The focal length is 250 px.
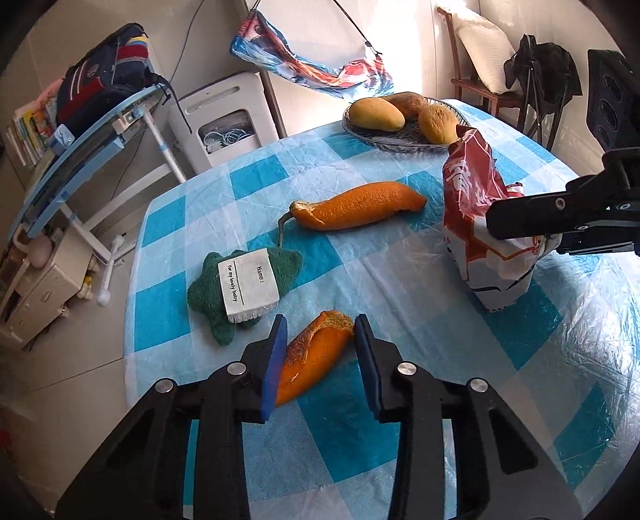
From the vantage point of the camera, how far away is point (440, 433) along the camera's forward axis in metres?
0.046

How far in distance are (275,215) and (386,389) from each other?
15.3cm

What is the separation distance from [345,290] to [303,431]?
3.20 inches

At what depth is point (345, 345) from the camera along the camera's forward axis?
116mm

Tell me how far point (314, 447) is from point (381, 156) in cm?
23.5

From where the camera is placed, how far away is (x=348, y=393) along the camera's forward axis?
0.107 m

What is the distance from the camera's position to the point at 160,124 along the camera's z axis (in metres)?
0.700

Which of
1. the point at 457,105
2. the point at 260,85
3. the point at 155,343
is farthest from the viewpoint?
the point at 260,85

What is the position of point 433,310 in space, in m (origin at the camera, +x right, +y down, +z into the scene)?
(0.063, 0.028, 0.123)

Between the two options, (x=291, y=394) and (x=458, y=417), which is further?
(x=291, y=394)

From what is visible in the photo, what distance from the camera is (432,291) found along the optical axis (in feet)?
0.426

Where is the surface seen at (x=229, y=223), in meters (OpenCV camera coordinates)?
(-0.075, -0.031, 0.196)

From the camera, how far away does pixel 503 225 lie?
87 millimetres

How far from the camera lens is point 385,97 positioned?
0.829ft

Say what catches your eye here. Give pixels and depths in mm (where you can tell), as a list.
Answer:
- dark wire basket (384, 136)
- worktop (400, 280): 138 mm
- green star-shaped cloth (236, 292): 125 mm

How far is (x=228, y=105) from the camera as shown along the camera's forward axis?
27.19 inches

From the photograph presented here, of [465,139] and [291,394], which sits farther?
[465,139]

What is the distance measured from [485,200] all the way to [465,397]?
0.122m
